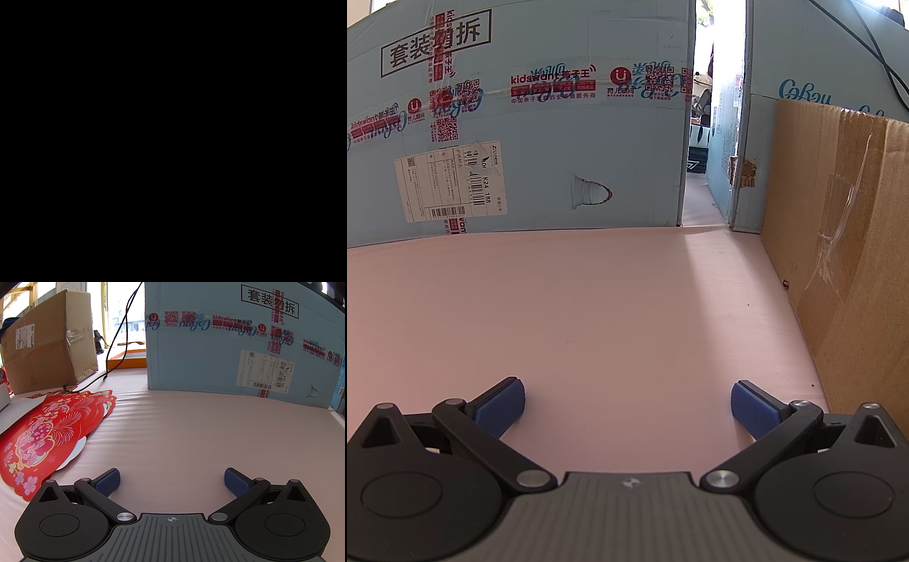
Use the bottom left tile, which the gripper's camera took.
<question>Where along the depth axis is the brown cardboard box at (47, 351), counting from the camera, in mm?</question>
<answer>~305 millimeters</answer>
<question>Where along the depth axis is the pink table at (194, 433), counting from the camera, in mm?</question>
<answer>~207 millimeters</answer>
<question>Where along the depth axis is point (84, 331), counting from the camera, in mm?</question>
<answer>~346 millimeters</answer>
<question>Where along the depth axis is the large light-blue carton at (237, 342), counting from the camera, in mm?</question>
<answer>~242 millimeters</answer>
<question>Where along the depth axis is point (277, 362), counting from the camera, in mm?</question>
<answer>~248 millimeters</answer>
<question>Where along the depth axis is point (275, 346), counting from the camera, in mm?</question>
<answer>~231 millimeters</answer>
